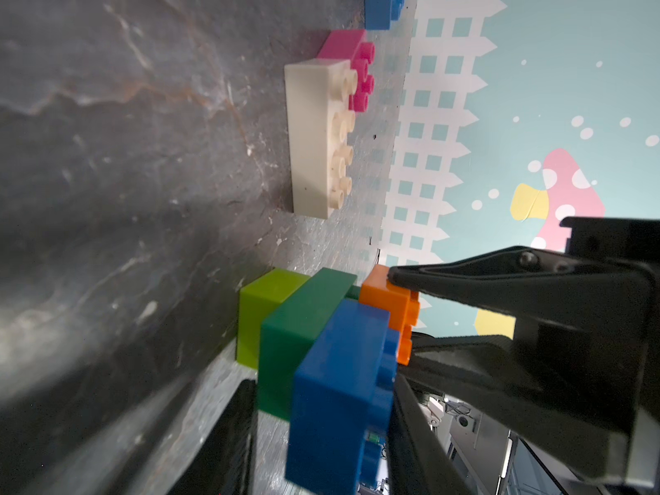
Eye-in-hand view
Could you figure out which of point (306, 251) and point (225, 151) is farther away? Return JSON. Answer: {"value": "point (306, 251)"}
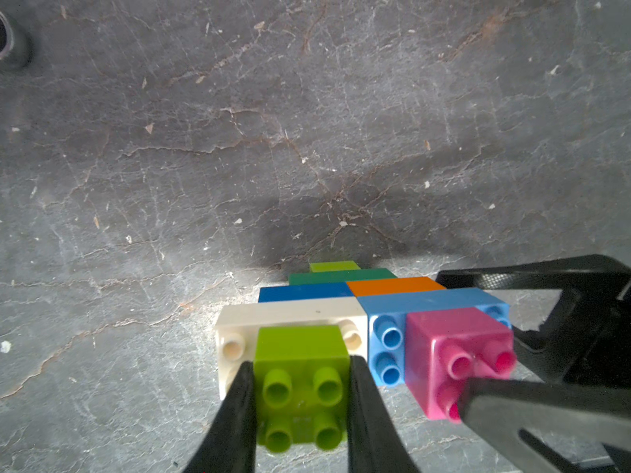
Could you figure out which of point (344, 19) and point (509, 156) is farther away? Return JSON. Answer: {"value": "point (509, 156)"}
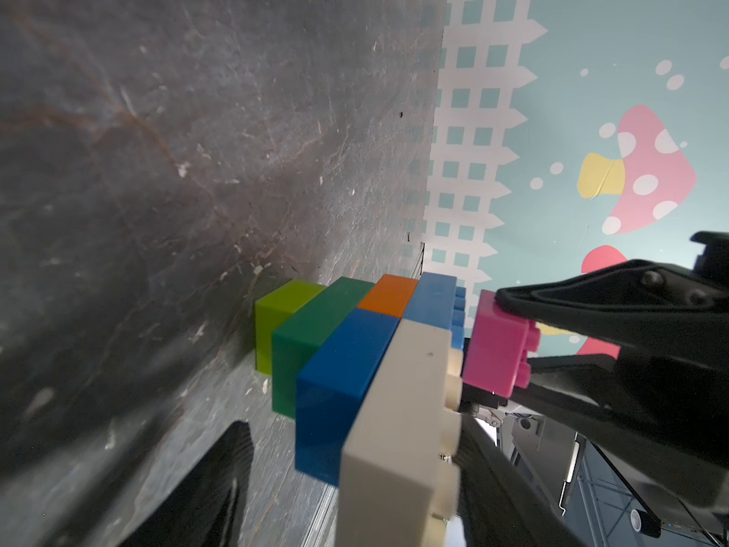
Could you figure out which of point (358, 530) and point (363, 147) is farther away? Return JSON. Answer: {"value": "point (363, 147)"}
